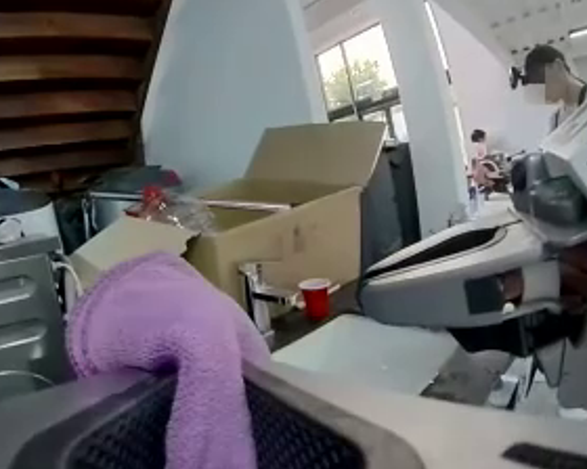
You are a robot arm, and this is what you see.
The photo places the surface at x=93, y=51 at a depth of 1.5 meters.
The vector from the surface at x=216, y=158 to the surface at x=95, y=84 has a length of 1.0 meters.
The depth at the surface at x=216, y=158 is 1.7 meters.
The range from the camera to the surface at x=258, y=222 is 0.7 meters.
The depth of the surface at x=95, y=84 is 1.6 meters.
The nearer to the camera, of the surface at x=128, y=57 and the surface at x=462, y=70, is the surface at x=128, y=57.
